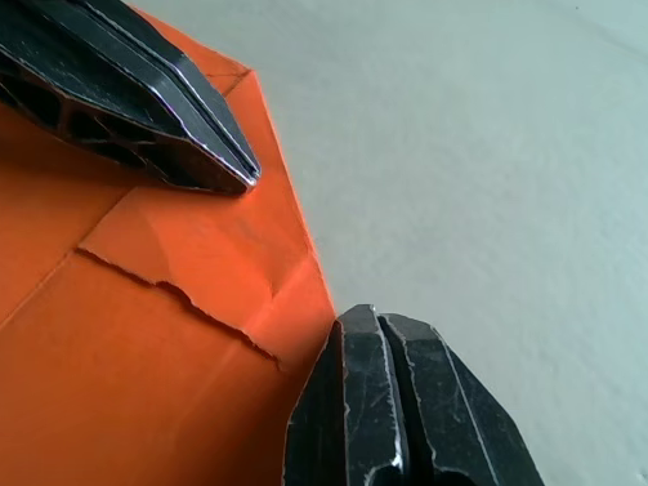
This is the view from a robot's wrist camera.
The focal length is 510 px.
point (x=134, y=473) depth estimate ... 8.3 cm
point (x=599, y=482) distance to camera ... 8.6 cm
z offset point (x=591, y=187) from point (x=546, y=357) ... 2.9 cm
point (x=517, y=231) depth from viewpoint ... 12.1 cm
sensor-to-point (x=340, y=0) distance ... 17.1 cm
